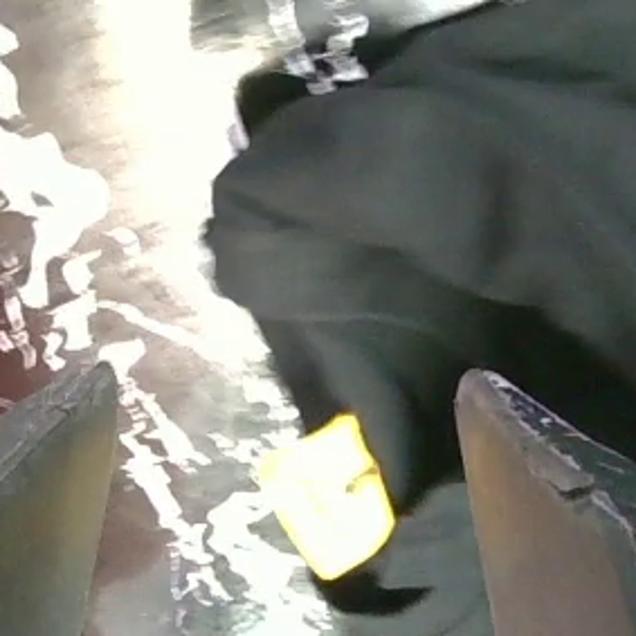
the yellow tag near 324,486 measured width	33 mm
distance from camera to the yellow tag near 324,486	267 mm
